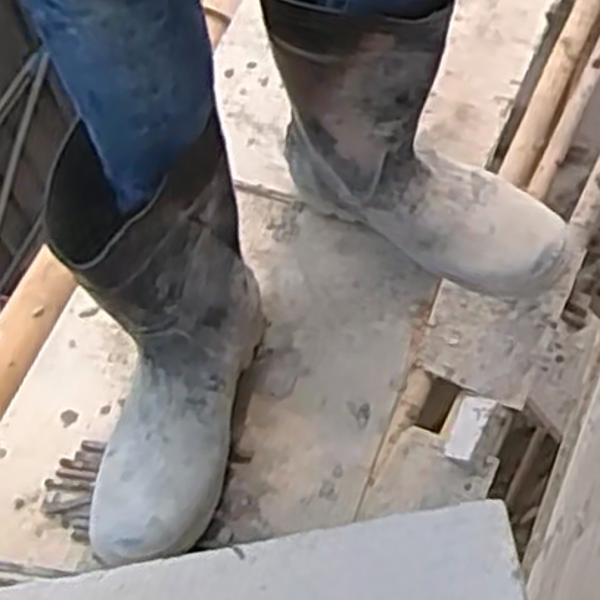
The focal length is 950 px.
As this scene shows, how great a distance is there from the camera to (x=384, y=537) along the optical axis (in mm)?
643

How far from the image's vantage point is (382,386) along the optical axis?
774 mm

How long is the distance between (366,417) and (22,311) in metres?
0.38

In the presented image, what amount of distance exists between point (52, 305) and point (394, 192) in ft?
1.21

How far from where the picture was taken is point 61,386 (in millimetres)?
841

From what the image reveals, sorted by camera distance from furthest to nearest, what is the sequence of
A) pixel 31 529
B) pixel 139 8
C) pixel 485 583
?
pixel 31 529
pixel 485 583
pixel 139 8

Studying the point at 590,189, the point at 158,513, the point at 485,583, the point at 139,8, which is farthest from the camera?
the point at 590,189

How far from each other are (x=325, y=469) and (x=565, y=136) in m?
2.29

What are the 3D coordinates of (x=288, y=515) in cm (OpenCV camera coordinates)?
(-0.9, 16.7, 73.7)

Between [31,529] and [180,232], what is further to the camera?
[31,529]

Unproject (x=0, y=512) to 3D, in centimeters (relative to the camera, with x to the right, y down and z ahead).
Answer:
(-24.5, 17.4, 78.4)

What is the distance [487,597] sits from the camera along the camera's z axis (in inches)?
24.03

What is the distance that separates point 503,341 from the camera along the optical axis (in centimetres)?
261.8

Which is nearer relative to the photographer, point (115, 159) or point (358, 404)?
point (115, 159)

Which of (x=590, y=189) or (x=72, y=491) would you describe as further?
(x=590, y=189)

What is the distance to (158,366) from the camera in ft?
2.31

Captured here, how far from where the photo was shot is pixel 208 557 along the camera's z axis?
2.145ft

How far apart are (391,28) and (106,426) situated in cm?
40.3

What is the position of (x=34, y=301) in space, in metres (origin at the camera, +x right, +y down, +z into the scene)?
(-0.262, 0.002, 0.951)

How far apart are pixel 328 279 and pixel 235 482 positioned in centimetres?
19.6

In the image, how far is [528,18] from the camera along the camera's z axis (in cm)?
93.9

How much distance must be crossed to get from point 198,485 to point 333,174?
27.0cm

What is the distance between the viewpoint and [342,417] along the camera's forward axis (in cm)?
76.8
